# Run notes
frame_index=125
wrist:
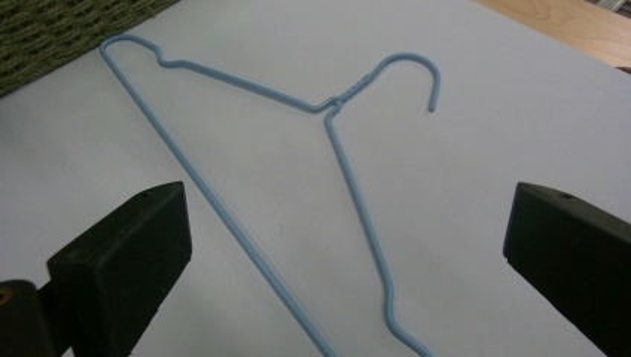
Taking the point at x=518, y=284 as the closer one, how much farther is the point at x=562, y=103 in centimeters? ~5.5 cm
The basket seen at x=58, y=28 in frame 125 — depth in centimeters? ~26.7 cm
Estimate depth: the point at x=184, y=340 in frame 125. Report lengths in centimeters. ~18.2 cm
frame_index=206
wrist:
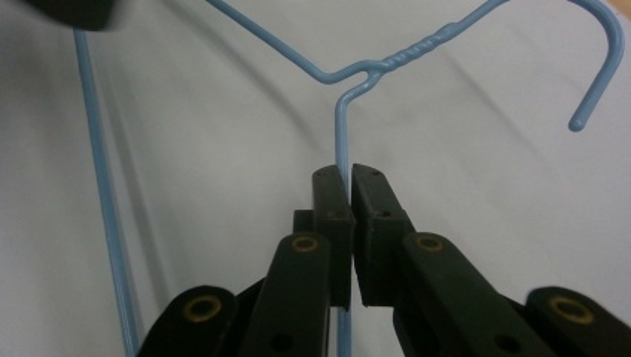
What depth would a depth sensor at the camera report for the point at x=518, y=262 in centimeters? ~13.6 cm
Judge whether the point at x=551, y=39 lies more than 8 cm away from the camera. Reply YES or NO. YES
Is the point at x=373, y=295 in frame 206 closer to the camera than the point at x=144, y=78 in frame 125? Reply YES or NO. YES
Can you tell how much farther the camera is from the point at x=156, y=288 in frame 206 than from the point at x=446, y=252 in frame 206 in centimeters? ~6.3 cm
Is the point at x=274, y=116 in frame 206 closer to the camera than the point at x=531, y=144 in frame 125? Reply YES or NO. YES
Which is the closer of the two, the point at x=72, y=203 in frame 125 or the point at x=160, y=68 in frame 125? the point at x=72, y=203 in frame 125
